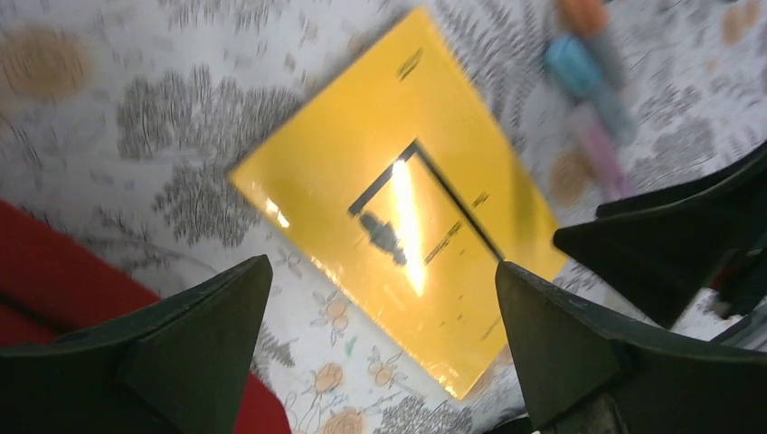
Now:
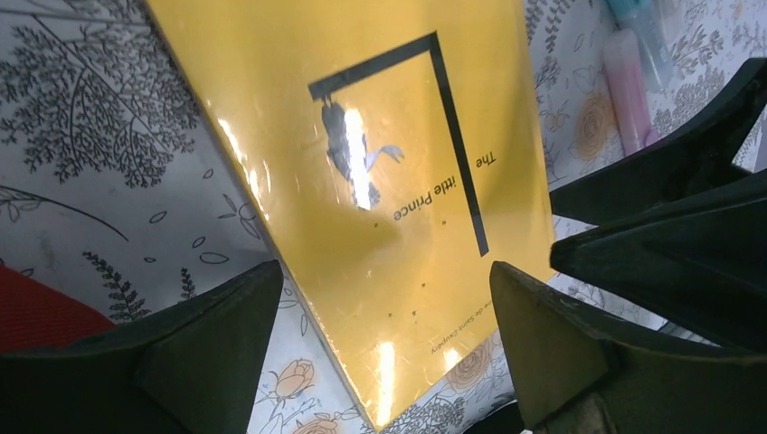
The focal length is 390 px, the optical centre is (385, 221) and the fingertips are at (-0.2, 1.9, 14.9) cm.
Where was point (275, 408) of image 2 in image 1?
[314, 399]
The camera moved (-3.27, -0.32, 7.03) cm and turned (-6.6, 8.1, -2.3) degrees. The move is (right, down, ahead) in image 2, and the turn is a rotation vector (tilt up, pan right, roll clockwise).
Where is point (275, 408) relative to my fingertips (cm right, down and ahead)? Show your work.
Same point in image 1: (314, 399)
Lens distortion: small
Corrected for the turn = (314, 399) rotated by (6.6, -8.1, 2.3) degrees = (253, 349)
Disparity in y = 349 − 408 = -59 px
Pixels from centre = 349 − 221 = 128 px
Depth = (focal length × move down − pixels from centre × move ahead) / disparity = (390 × (-0.32) − 128 × 7.03) / (-59) = (-124.8 − 899.84) / (-59) = -1024.64 / (-59) = 17.4 cm
Right of the camera = (x − centre x) × depth / focal length = (275 − 385) × 17.4 / 390 = -4.9 cm
Down from the camera = (y − centre y) × depth / focal length = (408 − 221) × 17.4 / 390 = 8.3 cm
From the fingertips = (right, down, depth) − fingertips = (-4.9, 8.3, 17.4) − (-0.2, 1.9, 14.9) = (-4.7, 6.4, 2.5) cm
If I closed now, would that point be between the fingertips? no
